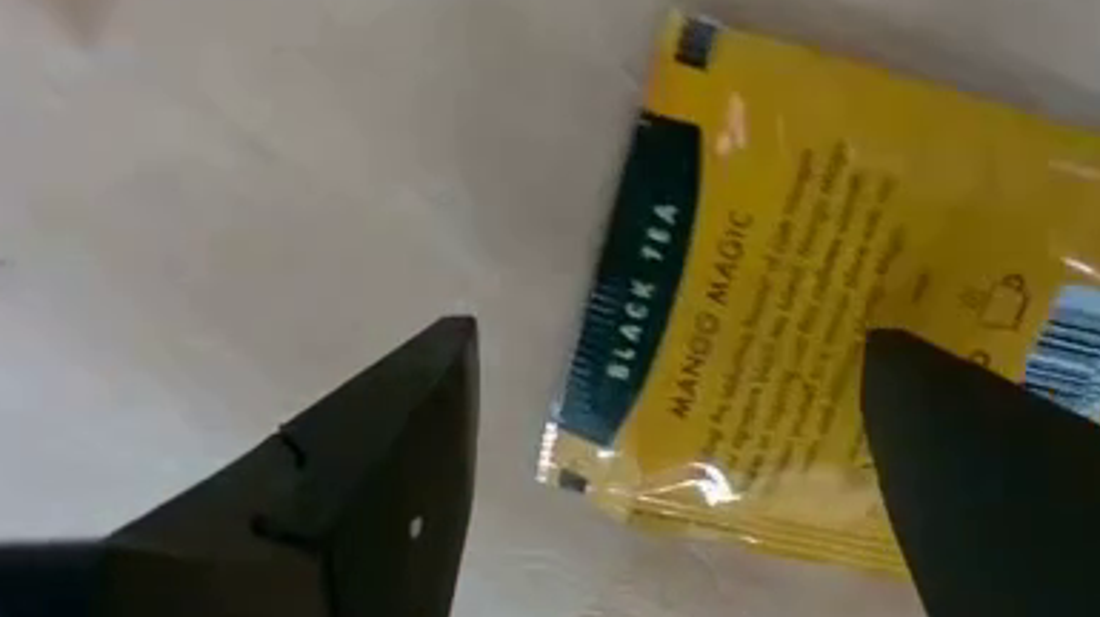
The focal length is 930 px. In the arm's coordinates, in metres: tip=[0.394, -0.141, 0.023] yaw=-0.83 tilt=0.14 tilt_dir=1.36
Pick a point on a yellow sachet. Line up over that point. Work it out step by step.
Yellow sachet: pixel (932, 298)
Spot straight below the gripper: (685, 346)
Gap right in the image ≈ 0.029 m
Gap up in the image ≈ 0.006 m
Image right, in the arm's axes = (cos(yaw), sin(yaw)) = (cos(-0.83), sin(-0.83)) = (0.675, -0.738)
Image up, in the arm's axes = (-sin(yaw), cos(yaw)) = (0.738, 0.675)
Move = gap right * image right + gap up * image up = 0.029 * (0.675, -0.738) + 0.006 * (0.738, 0.675) = (0.024, -0.017) m
Target = tip + move = (0.394, -0.141) + (0.024, -0.017) = (0.418, -0.158) m
Distance to move = sqrt(0.024^2 + (-0.017)^2) = 0.029 m
Lined up before moving (within 0.02 m)? 0.029 >= 0.02, so no
